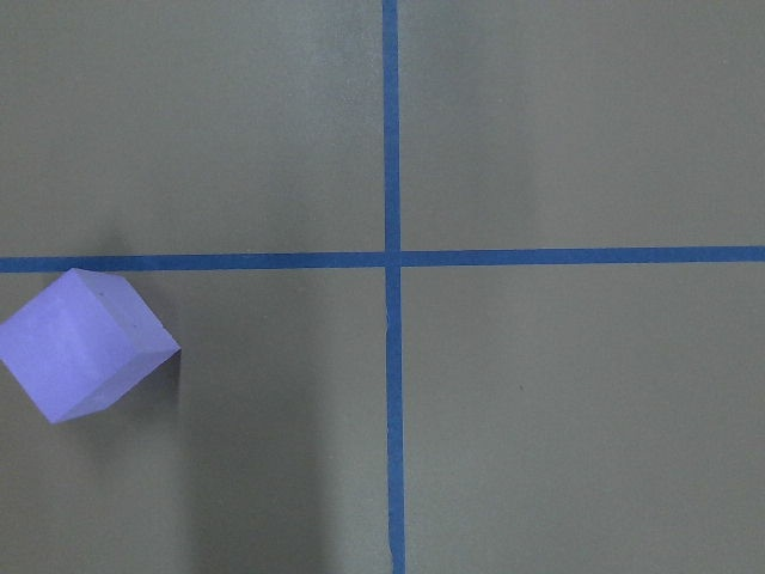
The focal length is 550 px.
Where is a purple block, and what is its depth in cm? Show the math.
Location: (86, 343)
Edges: (24, 389), (140, 297)
Size in the image = sqrt((140 - 24)^2 + (389 - 297)^2) = 148 px
True size: about 8.1 cm
Distance from the camera = focal length * true size / size in the image = 550 * 8.1 / 148 = 30.1 cm
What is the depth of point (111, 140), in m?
0.361
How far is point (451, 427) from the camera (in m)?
0.354
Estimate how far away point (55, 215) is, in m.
0.359
